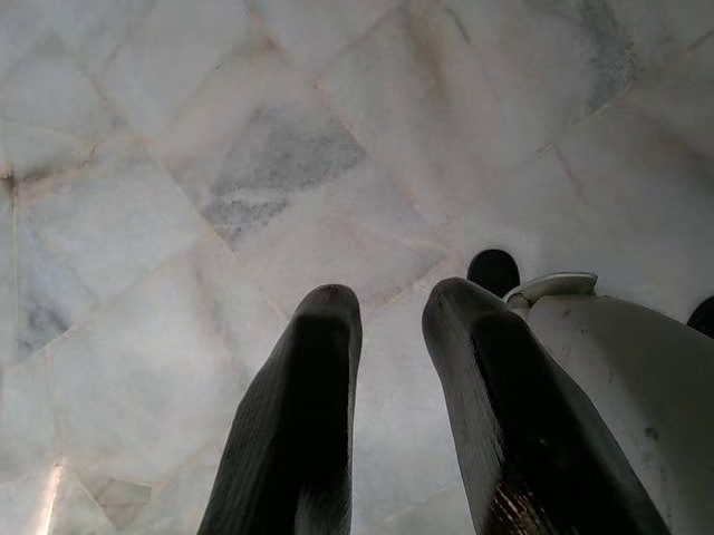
What's the camera depth reading for point 228,107? A rough figure will do. Say it as you would aloud. Answer: seventy centimetres
Can you see the pale tiled floor? Return a boolean. Answer: true
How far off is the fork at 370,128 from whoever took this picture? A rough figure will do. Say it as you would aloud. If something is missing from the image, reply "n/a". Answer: n/a
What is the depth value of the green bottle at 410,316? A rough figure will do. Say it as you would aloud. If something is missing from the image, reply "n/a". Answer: n/a
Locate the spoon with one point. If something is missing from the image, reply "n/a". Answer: n/a
